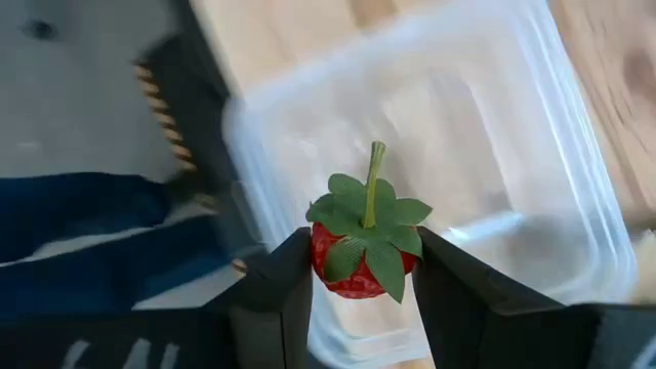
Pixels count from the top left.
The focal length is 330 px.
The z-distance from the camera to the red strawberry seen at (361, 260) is 8.7 centimetres.
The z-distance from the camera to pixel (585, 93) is 21.0 centimetres.
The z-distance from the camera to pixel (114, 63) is 118.2 centimetres.
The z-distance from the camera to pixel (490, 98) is 22.1 centimetres.
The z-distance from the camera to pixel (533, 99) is 21.6 centimetres.
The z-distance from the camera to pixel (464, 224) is 23.1 centimetres.
